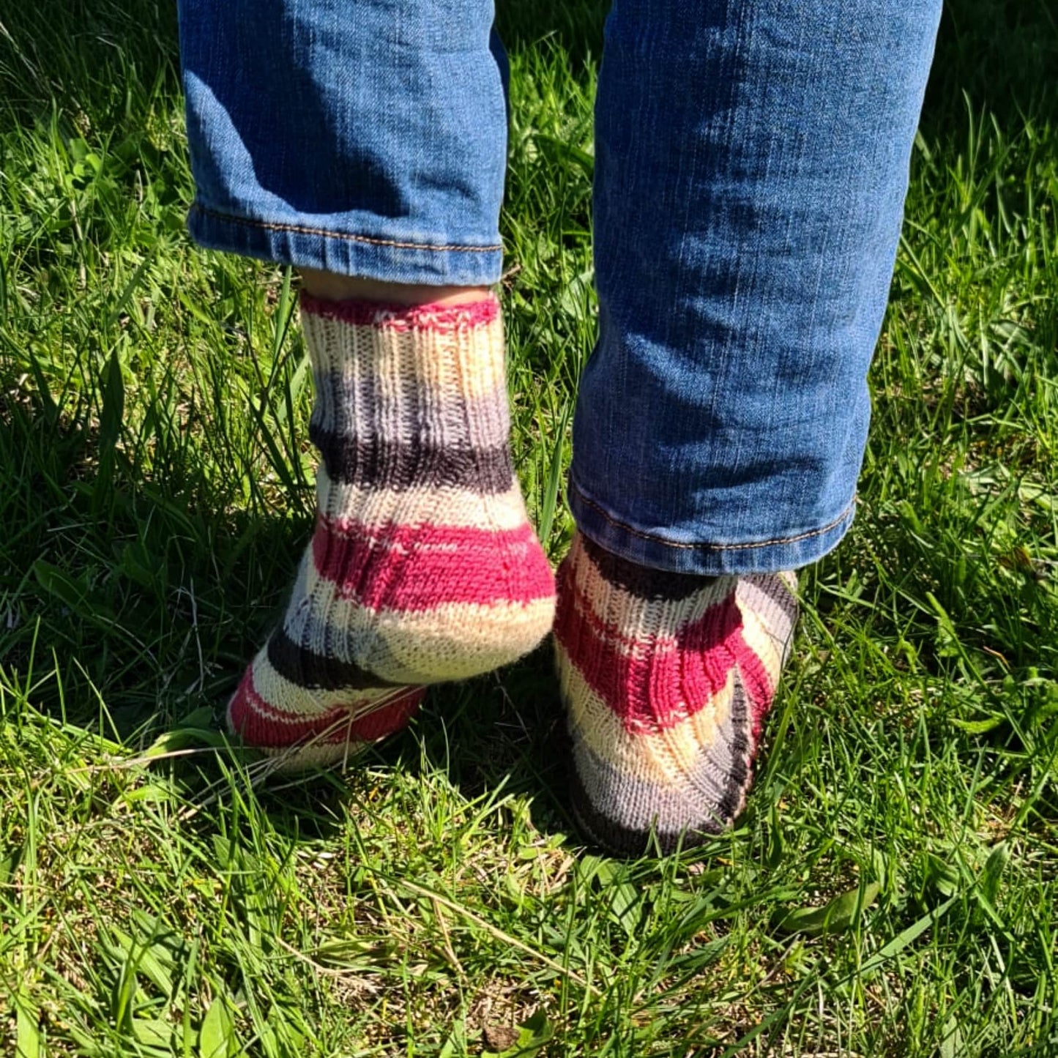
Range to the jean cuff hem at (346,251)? 80.2 cm
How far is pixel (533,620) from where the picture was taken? 90.6 cm
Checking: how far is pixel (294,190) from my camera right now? 79.4 cm
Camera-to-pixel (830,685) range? 108.8 cm
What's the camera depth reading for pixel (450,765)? 106.1 cm
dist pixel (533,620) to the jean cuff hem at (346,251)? 20.8 cm
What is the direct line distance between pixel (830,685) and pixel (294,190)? 46.3 cm
